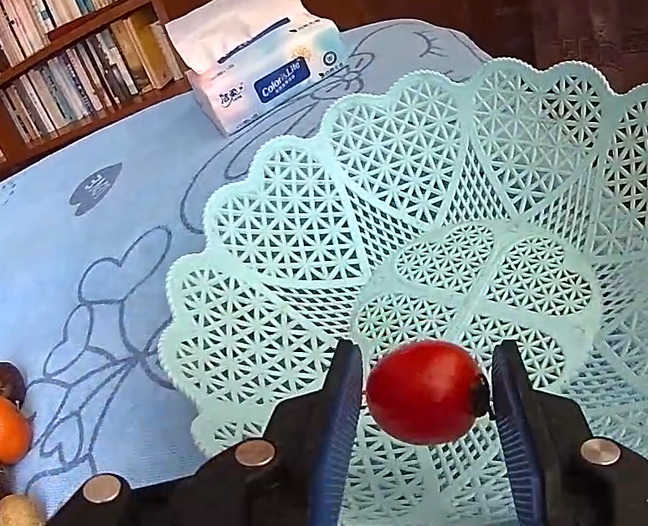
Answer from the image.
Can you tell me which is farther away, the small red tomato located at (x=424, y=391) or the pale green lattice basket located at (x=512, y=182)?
The pale green lattice basket is the farther one.
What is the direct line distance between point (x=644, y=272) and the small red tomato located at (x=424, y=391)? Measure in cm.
11.5cm or so.
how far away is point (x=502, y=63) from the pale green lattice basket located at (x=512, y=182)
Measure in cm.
Straight line: 5.9cm.
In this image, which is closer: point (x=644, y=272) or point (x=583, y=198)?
Looks like point (x=644, y=272).
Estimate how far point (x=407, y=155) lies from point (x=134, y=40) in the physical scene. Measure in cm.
Just about 120.9cm.
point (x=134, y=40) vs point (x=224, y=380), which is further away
Point (x=134, y=40) is farther.
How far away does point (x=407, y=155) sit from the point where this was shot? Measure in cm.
It's about 25.2cm away.
